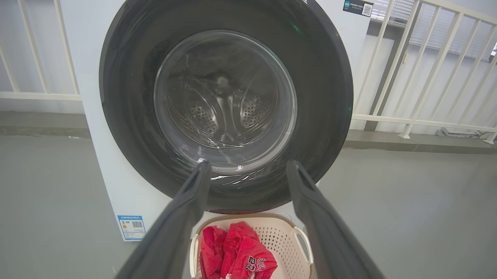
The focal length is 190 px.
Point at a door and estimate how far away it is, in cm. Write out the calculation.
Position in the image: (322, 96)
Edges: (102, 106), (352, 106)
Size in pixels = 352 − 102 = 250 px
True size ≈ 46.9 cm
Depth = focal length × true size / size in pixels = 190 × 46.9 / 250 = 35.6 cm
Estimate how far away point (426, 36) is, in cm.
126.6
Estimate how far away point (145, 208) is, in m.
0.513
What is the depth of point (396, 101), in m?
1.512
